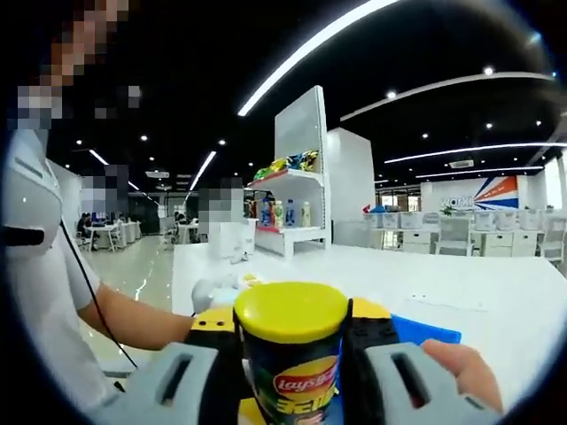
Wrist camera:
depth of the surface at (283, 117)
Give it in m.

~1.734 m

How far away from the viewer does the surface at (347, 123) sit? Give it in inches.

~131.5 in

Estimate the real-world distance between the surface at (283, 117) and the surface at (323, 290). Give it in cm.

~193.0 cm

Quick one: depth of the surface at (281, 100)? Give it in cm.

~266.9 cm

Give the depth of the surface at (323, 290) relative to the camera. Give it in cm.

~10.9 cm

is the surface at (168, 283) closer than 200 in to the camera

yes

